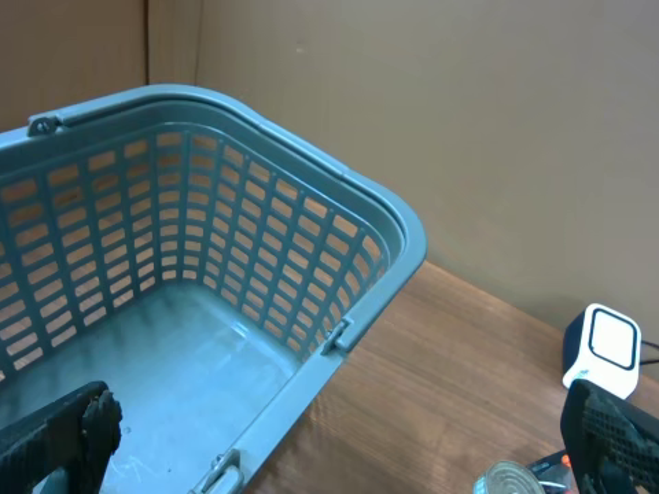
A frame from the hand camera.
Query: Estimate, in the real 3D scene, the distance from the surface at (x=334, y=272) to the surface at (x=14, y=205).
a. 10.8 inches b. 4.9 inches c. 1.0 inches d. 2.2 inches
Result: a. 10.8 inches
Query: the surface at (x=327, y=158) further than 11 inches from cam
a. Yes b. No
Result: a. Yes
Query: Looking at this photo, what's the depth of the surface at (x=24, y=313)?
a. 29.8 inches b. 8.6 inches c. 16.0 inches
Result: c. 16.0 inches
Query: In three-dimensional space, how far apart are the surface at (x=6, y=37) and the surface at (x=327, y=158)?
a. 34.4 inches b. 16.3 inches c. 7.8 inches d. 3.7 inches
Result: b. 16.3 inches
